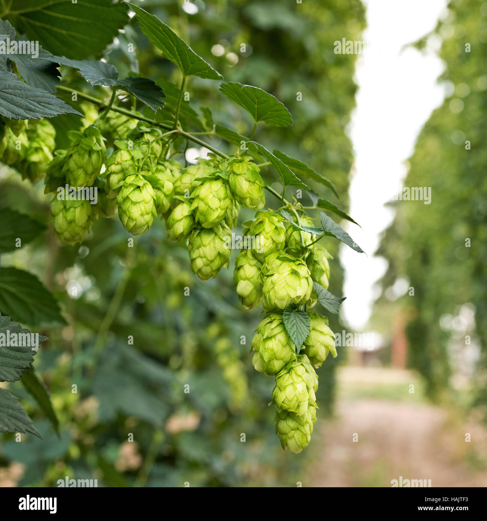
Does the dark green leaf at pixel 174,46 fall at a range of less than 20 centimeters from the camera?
No

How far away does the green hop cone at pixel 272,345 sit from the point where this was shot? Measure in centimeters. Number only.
43.3

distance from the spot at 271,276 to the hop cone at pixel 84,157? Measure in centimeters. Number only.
14.3

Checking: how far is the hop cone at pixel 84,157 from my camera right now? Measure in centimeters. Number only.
45.7

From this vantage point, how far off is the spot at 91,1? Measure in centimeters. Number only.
54.9

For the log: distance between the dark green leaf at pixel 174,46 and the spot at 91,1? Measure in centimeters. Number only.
12.3

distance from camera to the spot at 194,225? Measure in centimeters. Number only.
46.4

